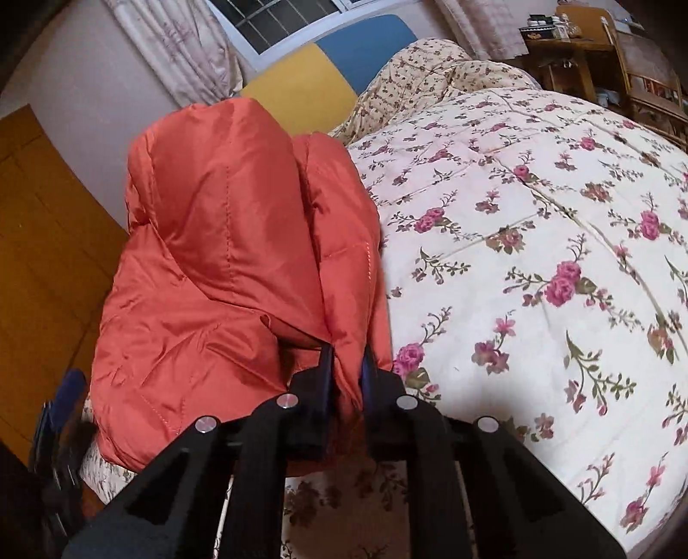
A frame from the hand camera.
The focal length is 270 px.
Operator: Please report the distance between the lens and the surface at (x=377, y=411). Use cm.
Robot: The depth is 7.3 cm.
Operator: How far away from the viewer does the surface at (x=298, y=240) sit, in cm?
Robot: It's 13.0 cm away.
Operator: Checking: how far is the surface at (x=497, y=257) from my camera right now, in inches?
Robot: Roughly 5.5 in.
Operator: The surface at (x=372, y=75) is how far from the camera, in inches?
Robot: The surface at (x=372, y=75) sits about 30.7 in away.
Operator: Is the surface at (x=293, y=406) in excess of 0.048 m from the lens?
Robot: Yes.
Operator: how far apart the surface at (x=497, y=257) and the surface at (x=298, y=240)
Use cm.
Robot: Estimated: 11.7 cm.
